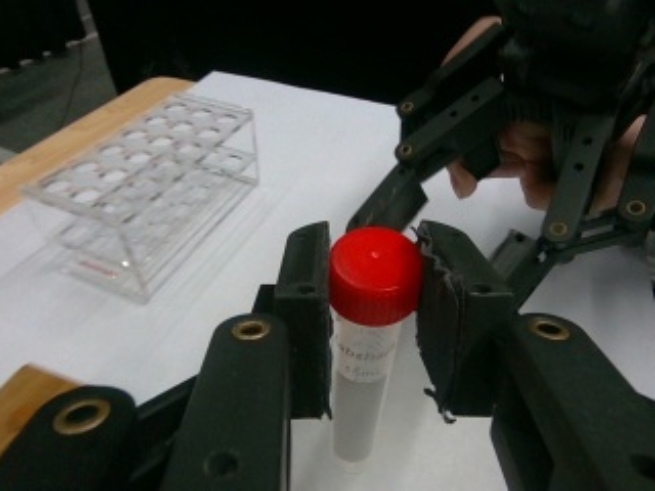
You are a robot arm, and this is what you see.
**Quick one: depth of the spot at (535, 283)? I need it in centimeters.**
About 15.4cm.

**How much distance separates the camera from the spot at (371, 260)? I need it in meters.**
About 0.095m.

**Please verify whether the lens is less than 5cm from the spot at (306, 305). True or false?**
False.

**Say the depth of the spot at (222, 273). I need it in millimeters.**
About 324mm.

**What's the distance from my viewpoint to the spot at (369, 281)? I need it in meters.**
About 0.089m.

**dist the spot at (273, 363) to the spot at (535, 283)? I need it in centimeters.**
About 12.0cm.

